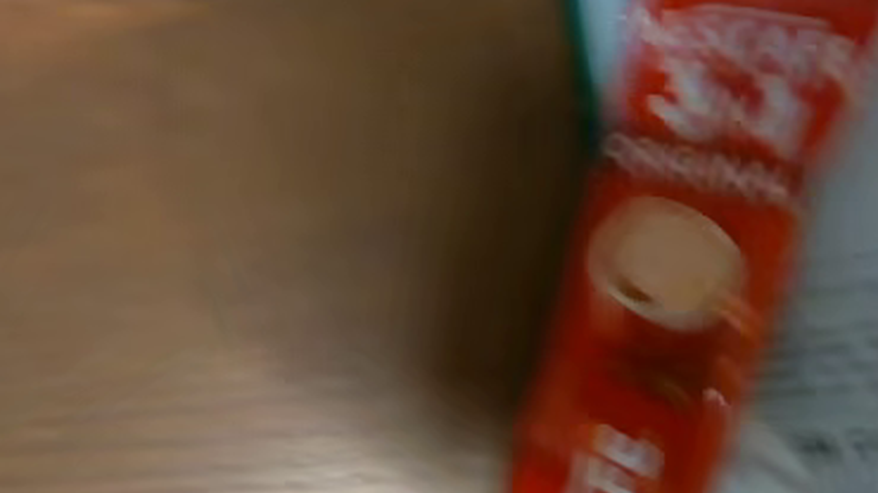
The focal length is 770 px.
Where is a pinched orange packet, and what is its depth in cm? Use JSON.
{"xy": [753, 24], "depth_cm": 10.9}
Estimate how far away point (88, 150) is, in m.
0.154
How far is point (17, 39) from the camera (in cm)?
15.7
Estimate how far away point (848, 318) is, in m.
0.113
